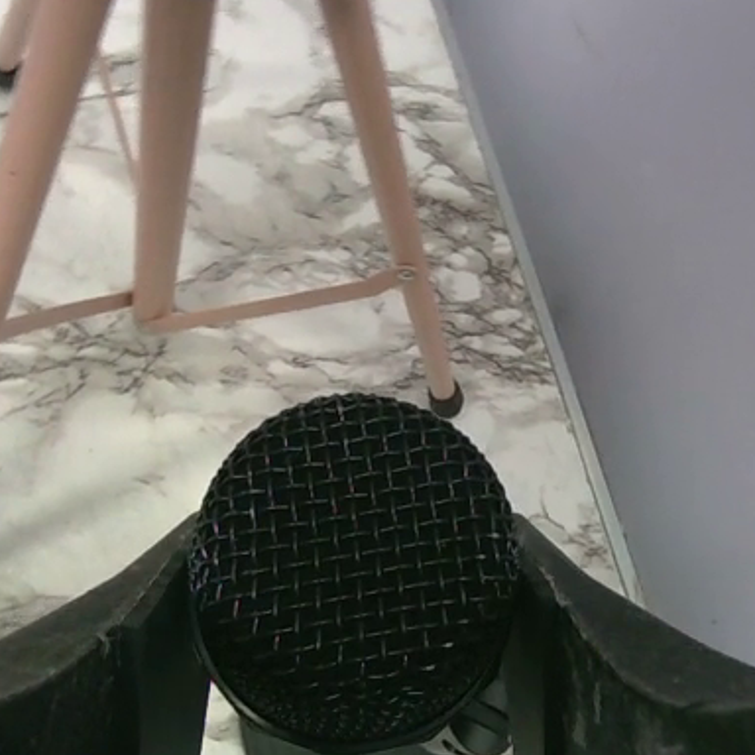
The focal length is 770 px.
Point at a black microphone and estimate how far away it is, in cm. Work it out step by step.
Pixel: (354, 559)
Edges: (212, 676), (514, 537)
Apparent size = √((514 - 212)² + (676 - 537)²) = 332 px
True size ≈ 5.1 cm
Distance from the camera = focal length · true size / apparent size = 770 · 5.1 / 332 = 11.8 cm
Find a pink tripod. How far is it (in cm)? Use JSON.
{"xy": [61, 4], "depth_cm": 15.9}
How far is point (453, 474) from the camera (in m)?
0.126
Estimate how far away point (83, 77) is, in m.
0.173
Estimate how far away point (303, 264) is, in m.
0.447
